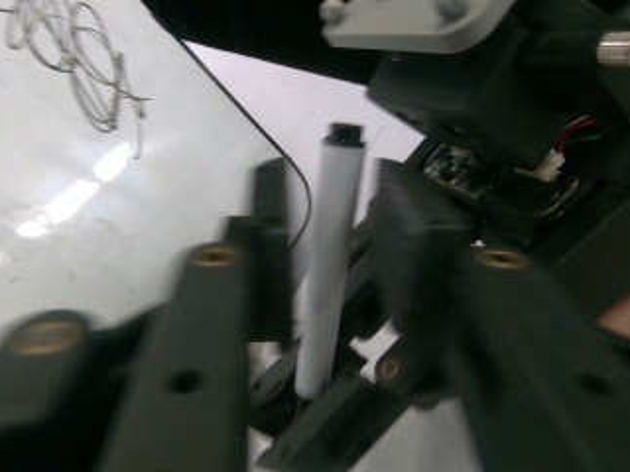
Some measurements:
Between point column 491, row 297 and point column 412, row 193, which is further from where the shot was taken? It's point column 412, row 193.
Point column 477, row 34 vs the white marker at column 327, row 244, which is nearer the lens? Point column 477, row 34 is closest.
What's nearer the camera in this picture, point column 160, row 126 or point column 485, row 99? Point column 485, row 99 is closest.
